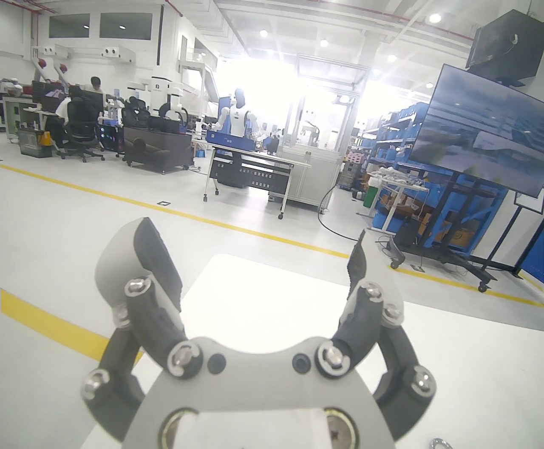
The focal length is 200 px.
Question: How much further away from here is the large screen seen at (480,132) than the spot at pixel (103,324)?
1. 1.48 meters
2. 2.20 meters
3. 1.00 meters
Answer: 3

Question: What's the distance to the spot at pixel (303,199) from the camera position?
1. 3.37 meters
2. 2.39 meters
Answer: 1

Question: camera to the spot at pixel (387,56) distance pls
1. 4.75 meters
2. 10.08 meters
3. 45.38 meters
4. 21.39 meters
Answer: 1

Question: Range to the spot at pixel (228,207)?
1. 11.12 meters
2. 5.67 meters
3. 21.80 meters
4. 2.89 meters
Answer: 4

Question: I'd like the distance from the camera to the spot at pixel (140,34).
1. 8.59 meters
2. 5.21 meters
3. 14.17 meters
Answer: 2

